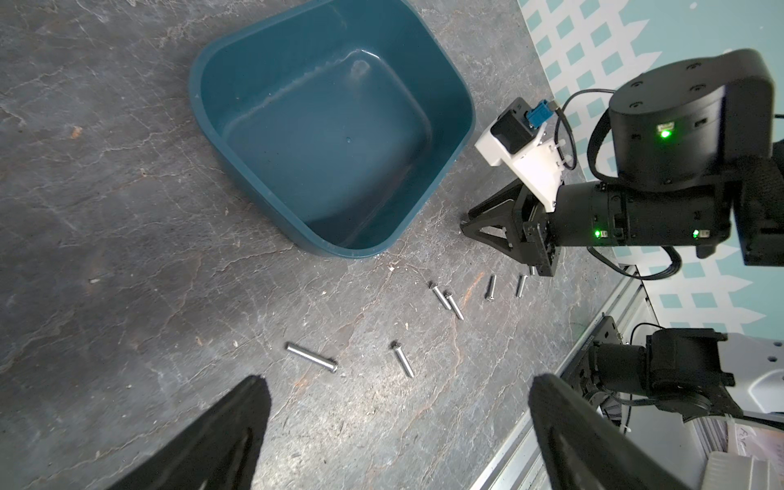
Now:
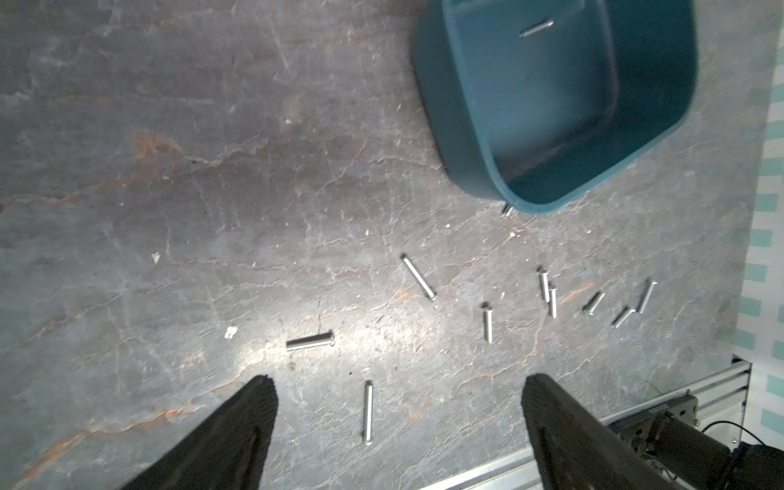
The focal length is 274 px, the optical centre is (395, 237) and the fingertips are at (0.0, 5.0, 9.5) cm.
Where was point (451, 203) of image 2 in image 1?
[318, 271]
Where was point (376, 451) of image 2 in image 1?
out of view
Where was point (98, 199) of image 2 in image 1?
out of view
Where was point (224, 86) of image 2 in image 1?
out of view
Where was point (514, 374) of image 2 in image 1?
[451, 390]
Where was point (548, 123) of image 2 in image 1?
[384, 162]
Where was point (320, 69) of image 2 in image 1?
[119, 215]
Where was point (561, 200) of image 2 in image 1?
[396, 231]
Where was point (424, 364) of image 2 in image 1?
[355, 438]
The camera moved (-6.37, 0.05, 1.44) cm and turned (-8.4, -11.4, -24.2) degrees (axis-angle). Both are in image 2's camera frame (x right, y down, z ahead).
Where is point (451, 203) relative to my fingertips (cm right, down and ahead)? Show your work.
Same point in image 1: (318, 271)
Lens distortion: small
With the camera's turn undone = (318, 271) rotated by (8.4, 11.4, 24.2) degrees = (374, 209)
Disparity in x = 374 − 451 = -77 px
Pixels from centre = 374 − 395 = -21 px
Depth = (focal length × move right − pixels from centre × move ahead) / disparity = (274 × (-6.37) − (-21) × 1.44) / (-77) = (-1745.38 − (-30.24)) / (-77) = -1715.14 / (-77) = 22.3 cm
Right of the camera ≈ 4.6 cm
Down from the camera ≈ -2.6 cm
From the fingertips = (right, down, depth) − fingertips = (4.6, -2.6, 22.3) − (0.0, 5.0, 9.5) = (4.6, -7.6, 12.8) cm
Is that point where the fingertips would close? no
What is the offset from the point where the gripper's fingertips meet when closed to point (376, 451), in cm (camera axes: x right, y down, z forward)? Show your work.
Same point in image 1: out of view, so can't triangulate
Depth by eye ≈ 21.9 cm
Right of the camera ≈ -1.5 cm
Down from the camera ≈ 16.0 cm
From the fingertips = (right, down, depth) − fingertips = (-1.5, 16.0, 21.9) − (0.0, 5.0, 9.5) = (-1.5, 11.0, 12.4) cm
Is that point where the fingertips would close? no
